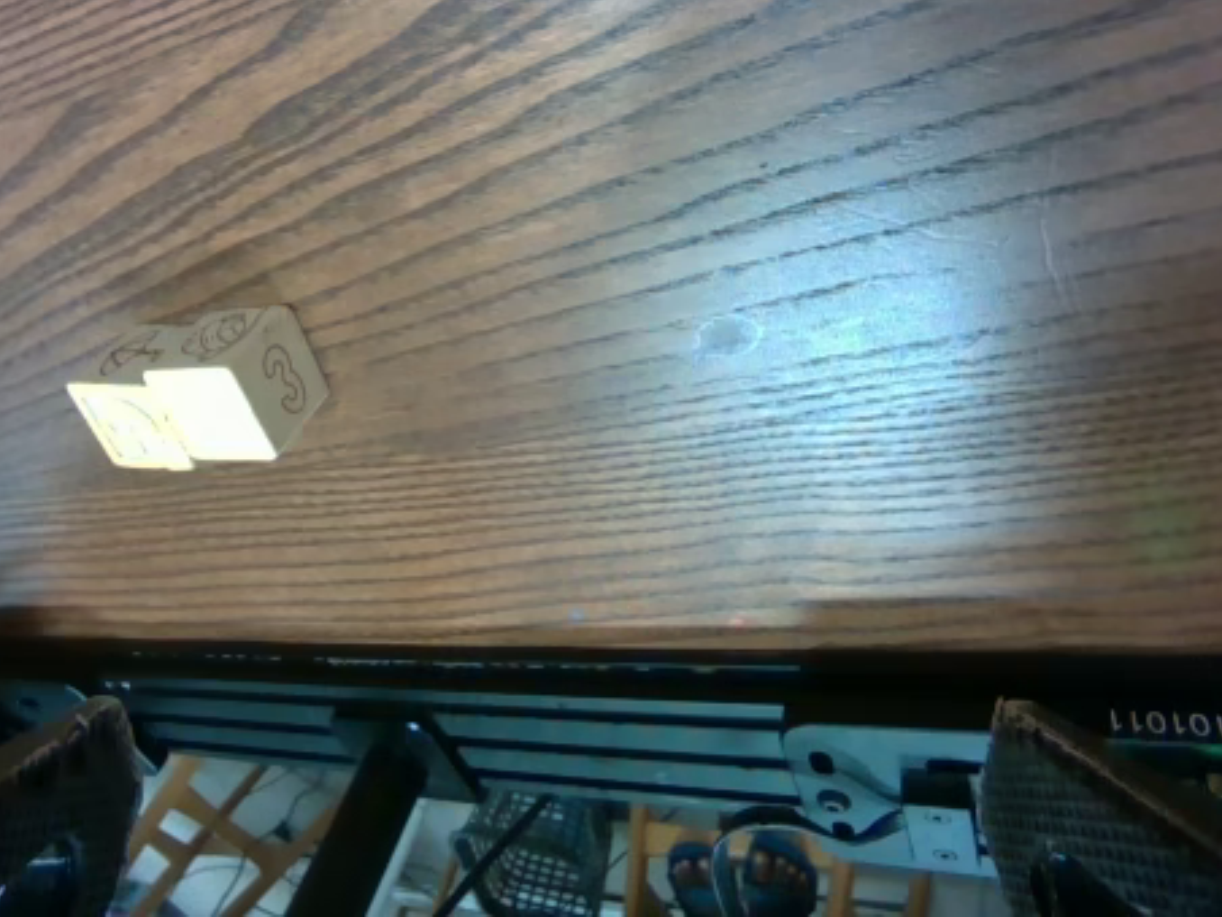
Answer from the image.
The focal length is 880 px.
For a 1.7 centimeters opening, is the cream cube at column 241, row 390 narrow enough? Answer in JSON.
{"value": false}

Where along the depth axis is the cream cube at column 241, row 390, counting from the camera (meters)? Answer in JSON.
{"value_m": 0.218}

